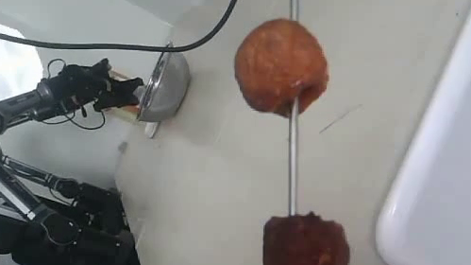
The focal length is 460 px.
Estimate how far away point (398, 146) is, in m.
0.350
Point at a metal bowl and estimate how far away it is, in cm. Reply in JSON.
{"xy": [166, 90], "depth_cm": 121.7}
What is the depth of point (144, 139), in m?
1.636
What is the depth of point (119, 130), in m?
2.211
